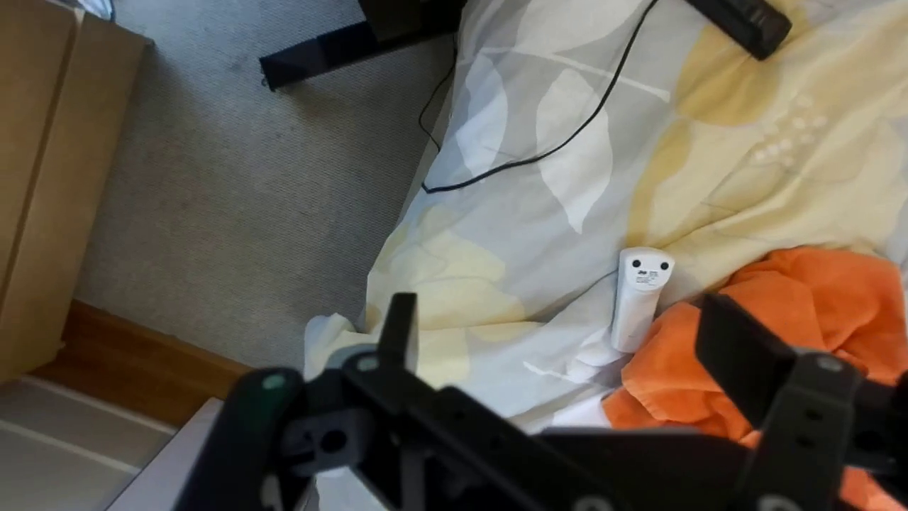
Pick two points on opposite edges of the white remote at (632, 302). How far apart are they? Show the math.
True size ≈ 13.6 cm
Opposite edges: (617, 350), (651, 248)
Size in the image = √((651 - 617)² + (350 - 248)²) = 108 px
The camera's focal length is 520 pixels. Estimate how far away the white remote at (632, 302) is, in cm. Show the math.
Depth = focal length × true size / size in the image = 520 × 13.6 / 108 = 65.5 cm
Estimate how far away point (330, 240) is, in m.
1.34
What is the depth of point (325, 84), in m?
1.27
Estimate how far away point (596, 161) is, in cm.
60.1
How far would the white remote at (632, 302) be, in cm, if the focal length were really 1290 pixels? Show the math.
Depth = focal length × true size / size in the image = 1290 × 13.6 / 108 = 162.4 cm
